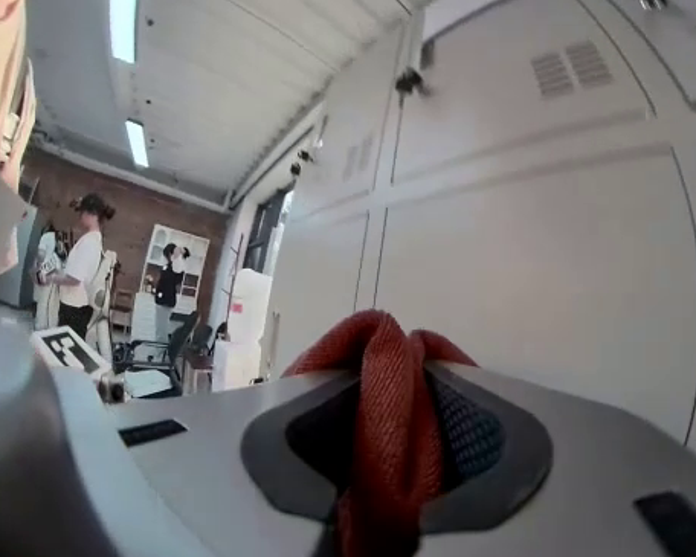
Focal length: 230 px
<question>Next, the distance between the door at (554, 283) and the cloth at (394, 441). (in m) Just the number.</question>
<answer>0.132</answer>
<question>From the camera's point of view, how much farther is the spot at pixel (441, 235) than the cloth at (394, 441)? (in m) Just the number.</question>
<answer>0.112</answer>
<question>How far does the spot at pixel (441, 235) sit from the spot at pixel (567, 328)? (in m) Just the number.</question>
<answer>0.123</answer>
<question>How far off is the door at (554, 283) from whoever took this picture? (in m) Just the number.</question>
<answer>0.111</answer>
<question>The spot at pixel (254, 182) vs the spot at pixel (360, 237): is the first one farther from the camera? (yes/no)</question>
<answer>yes</answer>
<question>distance the spot at pixel (360, 237) and the spot at pixel (521, 293)
(in m) Just the number.</question>
<answer>0.193</answer>
<question>distance camera the spot at pixel (510, 312)
(in m) Just the number.</question>
<answer>0.134</answer>
<question>Roughly how far is the spot at pixel (254, 182) from the spot at pixel (510, 312) in the actual scene? (in m) Just the number.</question>
<answer>3.791</answer>
